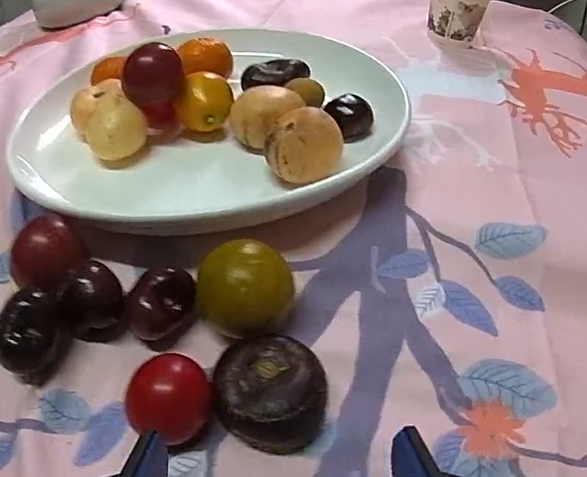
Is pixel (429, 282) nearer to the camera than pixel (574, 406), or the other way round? Pixel (574, 406).
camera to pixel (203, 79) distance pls 27.2 cm.
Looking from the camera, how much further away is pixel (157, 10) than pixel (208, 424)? 37.0 cm.
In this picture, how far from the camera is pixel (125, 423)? 15.5 cm.
